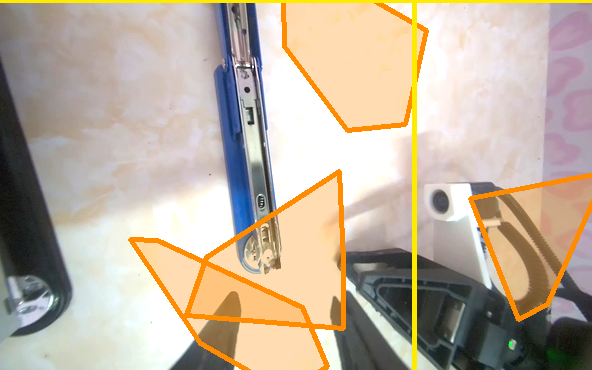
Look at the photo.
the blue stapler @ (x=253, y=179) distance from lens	14.3 centimetres
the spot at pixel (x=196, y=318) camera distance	16.2 centimetres
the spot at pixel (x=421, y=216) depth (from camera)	25.7 centimetres
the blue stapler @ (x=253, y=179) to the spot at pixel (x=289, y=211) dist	5.5 centimetres
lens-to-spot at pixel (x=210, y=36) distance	14.9 centimetres
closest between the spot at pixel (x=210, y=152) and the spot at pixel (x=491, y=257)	the spot at pixel (x=210, y=152)
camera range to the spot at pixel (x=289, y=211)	18.5 centimetres
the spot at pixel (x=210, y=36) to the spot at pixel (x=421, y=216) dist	28.1 centimetres
